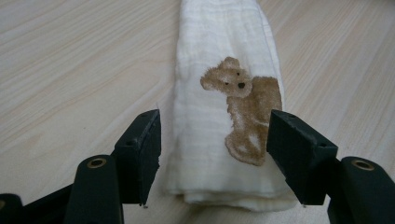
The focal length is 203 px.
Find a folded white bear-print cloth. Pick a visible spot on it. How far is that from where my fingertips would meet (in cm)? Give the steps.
Where the fingertips would meet: pixel (215, 125), depth ~ 11.4 cm
Folded white bear-print cloth: pixel (219, 116), depth ~ 13.4 cm
Ahead = object depth - fingertip depth = 13.4 - 11.4 = 2.0 cm
Right of the fingertips ~ 0.5 cm
Down from the fingertips ~ -0.5 cm
Distance = sqrt(ahead**2 + right**2 + down**2) = sqrt(2.0**2 + 0.5**2 + (-0.5)**2) = 2.1 cm
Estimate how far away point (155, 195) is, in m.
0.120
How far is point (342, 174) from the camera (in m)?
0.062
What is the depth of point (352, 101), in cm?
15.5
